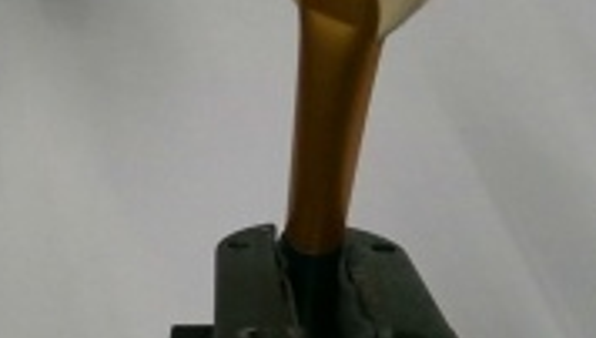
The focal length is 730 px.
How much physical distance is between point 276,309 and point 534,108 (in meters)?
0.221

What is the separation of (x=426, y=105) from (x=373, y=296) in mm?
206

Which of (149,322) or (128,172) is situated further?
(128,172)

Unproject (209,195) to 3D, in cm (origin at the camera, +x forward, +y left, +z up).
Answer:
(26.9, 3.3, -1.0)

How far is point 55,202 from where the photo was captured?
270 millimetres

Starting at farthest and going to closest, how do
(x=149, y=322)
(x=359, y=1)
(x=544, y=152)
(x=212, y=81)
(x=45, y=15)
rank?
(x=45, y=15) → (x=212, y=81) → (x=544, y=152) → (x=149, y=322) → (x=359, y=1)

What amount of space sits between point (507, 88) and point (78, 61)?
6.79 inches

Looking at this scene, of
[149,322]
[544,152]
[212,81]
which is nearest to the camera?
[149,322]

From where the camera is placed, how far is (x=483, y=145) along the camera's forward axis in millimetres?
276

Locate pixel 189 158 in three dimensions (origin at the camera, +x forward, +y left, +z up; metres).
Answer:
(0.278, 0.042, 0.004)

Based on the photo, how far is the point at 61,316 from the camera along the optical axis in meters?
0.247

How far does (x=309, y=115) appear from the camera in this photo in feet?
0.288

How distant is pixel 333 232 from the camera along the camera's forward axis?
0.096 meters

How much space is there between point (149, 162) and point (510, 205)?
13.4 centimetres

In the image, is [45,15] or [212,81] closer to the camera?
[212,81]

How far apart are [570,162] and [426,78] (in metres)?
0.061

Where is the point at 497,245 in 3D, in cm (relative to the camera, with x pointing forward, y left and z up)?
(25.6, -6.8, -2.7)

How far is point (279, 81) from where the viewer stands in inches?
11.56

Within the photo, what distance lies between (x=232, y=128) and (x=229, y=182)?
2.4 cm

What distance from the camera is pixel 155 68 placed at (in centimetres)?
29.9

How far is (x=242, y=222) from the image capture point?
264mm

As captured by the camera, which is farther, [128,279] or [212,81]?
[212,81]

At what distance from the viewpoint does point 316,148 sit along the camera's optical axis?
89mm
